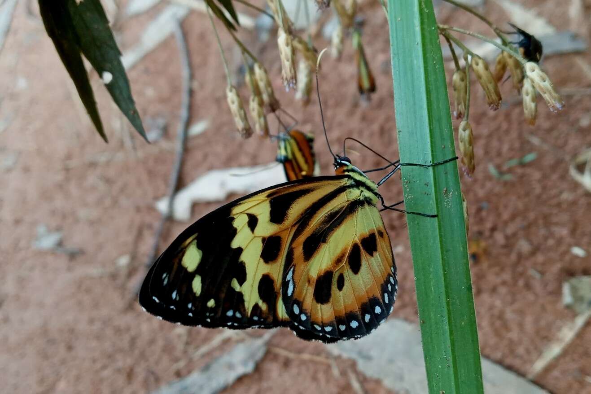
Quick one: depth of the green plant stem located at [486, 40]?
A) 11.3 cm B) 7.5 cm C) 16.9 cm D) 25.3 cm
-> A
What's the distance between the dry stick located at [181, 141] and the green plant stem located at [486, 40]?
A) 75.8 cm B) 26.1 cm C) 44.5 cm D) 15.3 cm
-> D
Of the dry stick located at [181, 141] and the drooping seed pod located at [286, 59], which is a longer way from the camera?
A) the dry stick B) the drooping seed pod
-> A
